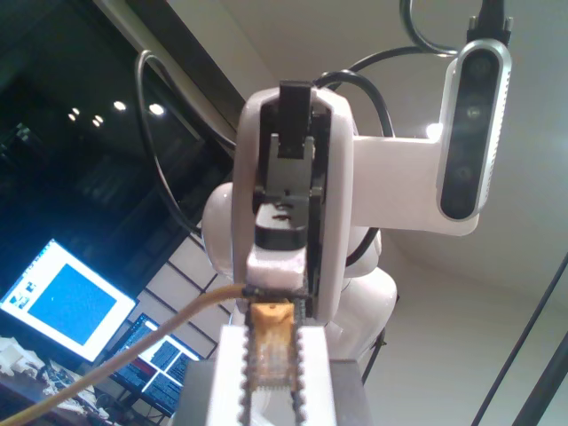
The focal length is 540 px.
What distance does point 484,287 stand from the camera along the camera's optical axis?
114.50 inches

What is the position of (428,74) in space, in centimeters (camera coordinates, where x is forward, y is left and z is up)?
(190.6, -50.1, 49.7)

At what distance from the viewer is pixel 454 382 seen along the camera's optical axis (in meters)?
2.631

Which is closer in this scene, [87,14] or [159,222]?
[87,14]

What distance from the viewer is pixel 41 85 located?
2639mm

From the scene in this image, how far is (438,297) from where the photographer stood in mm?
2998

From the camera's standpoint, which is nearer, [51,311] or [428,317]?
[51,311]

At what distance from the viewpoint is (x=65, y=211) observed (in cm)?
276.4

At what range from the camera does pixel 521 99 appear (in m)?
1.734

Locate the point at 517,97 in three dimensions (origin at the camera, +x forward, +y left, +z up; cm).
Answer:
(173.1, -73.8, 38.0)

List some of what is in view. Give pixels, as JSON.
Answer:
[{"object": "plug", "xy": [270, 342]}]

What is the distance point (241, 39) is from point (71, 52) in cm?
92.1

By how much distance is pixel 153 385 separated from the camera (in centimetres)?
206.5

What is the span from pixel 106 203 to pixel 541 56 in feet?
7.142

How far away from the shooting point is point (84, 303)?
6.132 ft

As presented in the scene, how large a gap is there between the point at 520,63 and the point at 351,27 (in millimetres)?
572

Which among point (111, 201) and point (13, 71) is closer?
point (13, 71)

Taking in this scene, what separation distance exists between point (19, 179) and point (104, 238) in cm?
50.0
